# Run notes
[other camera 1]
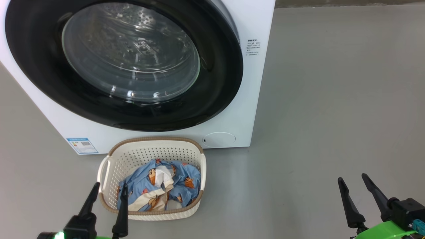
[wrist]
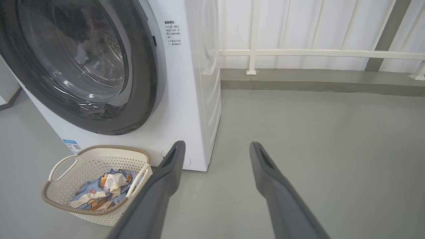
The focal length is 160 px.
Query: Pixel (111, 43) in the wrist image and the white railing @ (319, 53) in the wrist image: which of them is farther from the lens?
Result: white railing @ (319, 53) in the wrist image
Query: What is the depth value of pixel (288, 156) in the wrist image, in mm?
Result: 643
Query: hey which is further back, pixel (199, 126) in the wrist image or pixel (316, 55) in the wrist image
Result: pixel (316, 55) in the wrist image
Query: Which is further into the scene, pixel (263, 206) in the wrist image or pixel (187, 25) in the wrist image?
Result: pixel (263, 206) in the wrist image
